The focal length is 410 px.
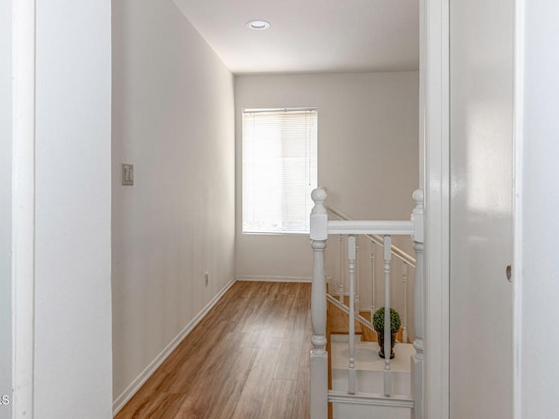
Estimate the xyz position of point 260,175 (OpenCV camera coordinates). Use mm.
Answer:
(-240, -424, 5161)

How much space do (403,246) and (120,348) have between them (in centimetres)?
363

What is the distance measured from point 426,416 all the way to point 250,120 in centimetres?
420

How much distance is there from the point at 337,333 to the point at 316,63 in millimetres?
3039

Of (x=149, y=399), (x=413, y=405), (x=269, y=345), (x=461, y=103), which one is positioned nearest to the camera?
(x=461, y=103)

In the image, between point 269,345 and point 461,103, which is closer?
point 461,103

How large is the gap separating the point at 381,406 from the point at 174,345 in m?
1.58

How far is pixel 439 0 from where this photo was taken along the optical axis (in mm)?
1457

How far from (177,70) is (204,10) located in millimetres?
552

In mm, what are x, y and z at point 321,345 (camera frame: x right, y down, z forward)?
(193, 628, 1900)

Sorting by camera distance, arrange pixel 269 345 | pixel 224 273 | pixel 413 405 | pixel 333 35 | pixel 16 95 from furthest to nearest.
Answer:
pixel 224 273
pixel 333 35
pixel 269 345
pixel 413 405
pixel 16 95

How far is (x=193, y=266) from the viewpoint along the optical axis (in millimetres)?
3441

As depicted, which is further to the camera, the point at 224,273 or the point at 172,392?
the point at 224,273

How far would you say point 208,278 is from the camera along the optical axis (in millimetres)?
3874

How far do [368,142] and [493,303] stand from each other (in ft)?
13.4

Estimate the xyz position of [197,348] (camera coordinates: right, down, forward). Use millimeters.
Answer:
(-588, 996, 2954)

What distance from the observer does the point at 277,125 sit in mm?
5133

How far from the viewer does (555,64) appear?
63 centimetres

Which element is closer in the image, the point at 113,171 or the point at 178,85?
the point at 113,171

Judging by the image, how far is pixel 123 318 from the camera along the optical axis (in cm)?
223

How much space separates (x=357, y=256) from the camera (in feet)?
14.9

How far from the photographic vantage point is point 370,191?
501cm

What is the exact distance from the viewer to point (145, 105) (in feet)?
8.30
